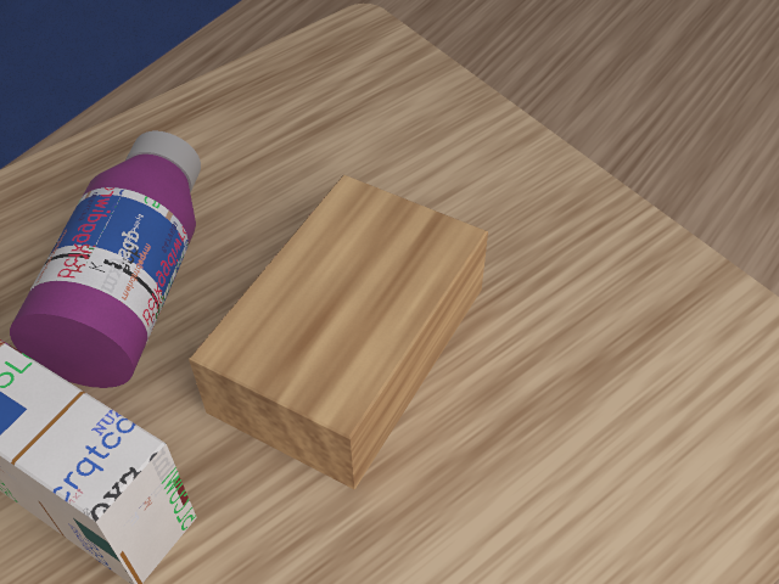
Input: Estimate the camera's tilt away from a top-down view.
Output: 38 deg
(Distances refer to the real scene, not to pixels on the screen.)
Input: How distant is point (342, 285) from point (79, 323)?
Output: 9.3 centimetres
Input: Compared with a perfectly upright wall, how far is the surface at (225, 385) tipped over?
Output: 0 deg
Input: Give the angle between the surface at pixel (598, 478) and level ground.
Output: 0 deg
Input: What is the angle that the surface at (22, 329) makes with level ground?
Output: 90 deg
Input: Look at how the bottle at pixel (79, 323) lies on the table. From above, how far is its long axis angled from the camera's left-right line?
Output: 79 deg
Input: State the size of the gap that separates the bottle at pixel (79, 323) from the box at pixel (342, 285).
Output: 2.6 centimetres
